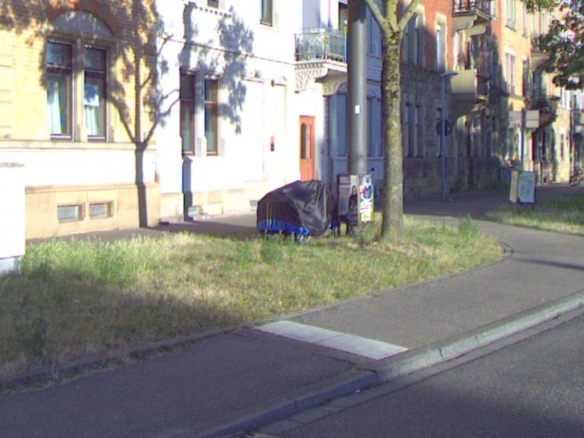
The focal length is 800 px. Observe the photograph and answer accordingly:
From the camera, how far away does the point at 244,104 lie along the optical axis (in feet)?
69.5

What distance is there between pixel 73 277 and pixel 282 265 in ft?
8.96

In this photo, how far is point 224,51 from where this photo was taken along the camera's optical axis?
19.7m

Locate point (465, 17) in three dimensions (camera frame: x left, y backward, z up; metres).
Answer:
(-7.37, -36.32, 8.50)

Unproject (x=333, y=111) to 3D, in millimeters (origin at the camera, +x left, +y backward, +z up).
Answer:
(-1229, -25360, 3223)

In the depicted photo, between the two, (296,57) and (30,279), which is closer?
(30,279)

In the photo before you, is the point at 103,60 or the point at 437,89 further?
the point at 437,89

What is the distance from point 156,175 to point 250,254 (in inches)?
239

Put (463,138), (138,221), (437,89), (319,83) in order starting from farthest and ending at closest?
(463,138), (437,89), (319,83), (138,221)

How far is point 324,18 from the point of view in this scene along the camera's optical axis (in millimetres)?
24884

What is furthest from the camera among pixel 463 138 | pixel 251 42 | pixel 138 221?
pixel 463 138

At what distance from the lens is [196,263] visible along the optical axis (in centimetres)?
1067

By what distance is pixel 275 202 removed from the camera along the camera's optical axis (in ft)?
46.0

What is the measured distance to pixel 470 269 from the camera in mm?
11152

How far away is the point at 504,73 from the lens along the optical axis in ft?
144

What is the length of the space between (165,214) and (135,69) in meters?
3.26

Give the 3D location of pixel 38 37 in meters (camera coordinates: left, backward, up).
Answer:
(4.59, -13.81, 3.16)

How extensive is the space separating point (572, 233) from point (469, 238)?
3.13 metres

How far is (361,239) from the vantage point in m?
12.7

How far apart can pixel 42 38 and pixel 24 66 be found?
28.6 inches

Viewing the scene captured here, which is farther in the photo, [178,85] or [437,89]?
[437,89]

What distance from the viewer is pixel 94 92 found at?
15803mm

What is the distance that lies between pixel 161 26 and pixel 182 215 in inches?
166
